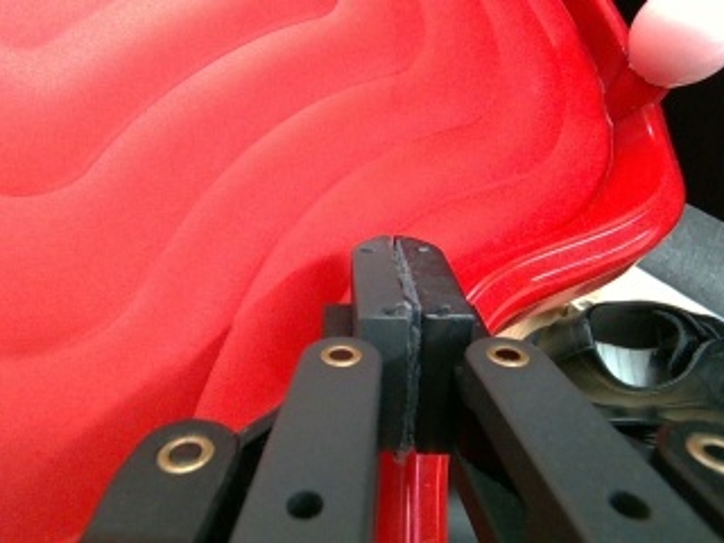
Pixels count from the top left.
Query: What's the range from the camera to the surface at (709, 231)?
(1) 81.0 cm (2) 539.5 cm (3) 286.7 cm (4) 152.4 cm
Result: 4
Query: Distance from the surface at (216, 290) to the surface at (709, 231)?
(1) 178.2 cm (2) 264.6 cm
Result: 1
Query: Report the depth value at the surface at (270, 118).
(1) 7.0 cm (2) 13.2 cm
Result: 2
